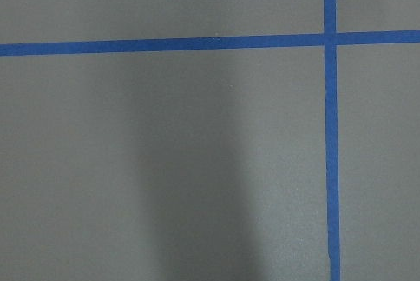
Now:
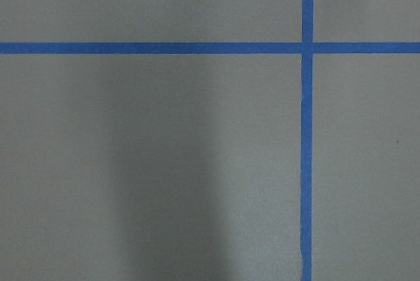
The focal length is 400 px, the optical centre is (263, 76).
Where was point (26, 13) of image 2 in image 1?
[34, 13]
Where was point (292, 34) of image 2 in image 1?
[314, 25]
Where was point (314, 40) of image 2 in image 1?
[337, 31]
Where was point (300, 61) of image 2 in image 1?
[323, 53]
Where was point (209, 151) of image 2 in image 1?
[229, 152]
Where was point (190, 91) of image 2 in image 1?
[206, 89]
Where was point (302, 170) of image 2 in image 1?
[328, 170]
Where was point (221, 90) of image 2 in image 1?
[239, 87]
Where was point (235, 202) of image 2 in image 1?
[258, 204]
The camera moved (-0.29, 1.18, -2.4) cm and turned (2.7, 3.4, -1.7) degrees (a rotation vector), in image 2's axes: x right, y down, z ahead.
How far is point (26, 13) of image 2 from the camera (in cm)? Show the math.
In image 1: (34, 13)
Lens distortion: small
Without the rotation = (34, 13) rotated by (-2.7, -3.4, 1.7) degrees = (5, 23)
Disparity in x = 5 - 26 = -21 px
Pixels from centre = 5 - 263 = -258 px
Depth = (focal length * move right - pixels from centre * move ahead) / disparity = (400 * (-0.29) - (-258) * (-2.4)) / (-21) = (-116 - 619.2) / (-21) = -735.2 / (-21) = 35.0 cm
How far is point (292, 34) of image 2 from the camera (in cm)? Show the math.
In image 1: (314, 25)
Lens distortion: small
Without the rotation = (314, 25) rotated by (-2.7, -3.4, 1.7) degrees = (291, 45)
Disparity in y = 45 - 34 = 11 px
Pixels from centre = 45 - 76 = -31 px
Depth = (focal length * move down - pixels from centre * move ahead) / disparity = (400 * 1.18 - (-31) * (-2.4)) / 11 = (472 - 74.4) / 11 = 397.6 / 11 = 36.1 cm
